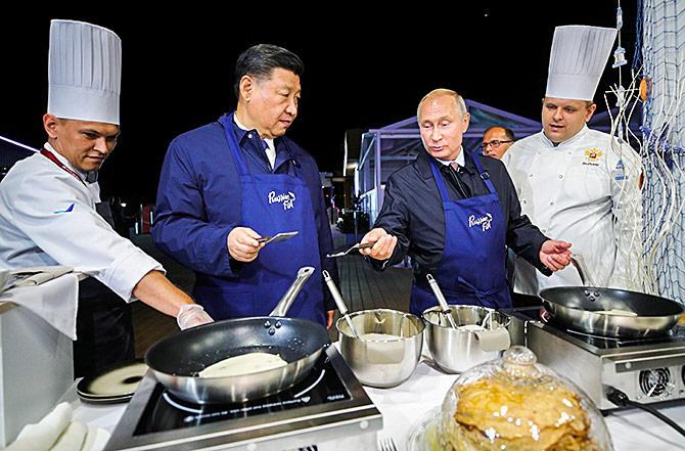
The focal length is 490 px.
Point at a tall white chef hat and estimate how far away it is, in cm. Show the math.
Position in the image: (84, 72)
Endpoints: (77, 21), (90, 120)
Span in the image = sqrt((90 - 77)^2 + (120 - 21)^2) = 100 px
Actual span: about 26.8 cm
Depth = focal length * actual span / span in the image = 490 * 26.8 / 100 = 131.3 cm
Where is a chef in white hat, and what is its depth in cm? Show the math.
Position in the image: (577, 169)
Endpoints: (571, 26), (581, 283)
Span in the image = sqrt((581 - 571)^2 + (283 - 26)^2) = 257 px
Actual span: about 84.2 cm
Depth = focal length * actual span / span in the image = 490 * 84.2 / 257 = 160.5 cm
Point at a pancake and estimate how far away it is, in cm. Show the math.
Position in the image: (243, 365)
Endpoints: (199, 372), (284, 360)
Span in the image = sqrt((284 - 199)^2 + (372 - 360)^2) = 86 px
Actual span: about 13.4 cm
Depth = focal length * actual span / span in the image = 490 * 13.4 / 86 = 76.3 cm
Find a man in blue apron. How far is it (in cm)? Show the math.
Position in the image: (248, 199)
Endpoints: (246, 316), (248, 50)
Span in the image = sqrt((248 - 246)^2 + (316 - 50)^2) = 266 px
Actual span: about 73.0 cm
Depth = focal length * actual span / span in the image = 490 * 73.0 / 266 = 134.5 cm
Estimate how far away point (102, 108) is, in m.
1.325
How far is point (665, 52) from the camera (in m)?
1.428
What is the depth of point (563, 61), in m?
1.600
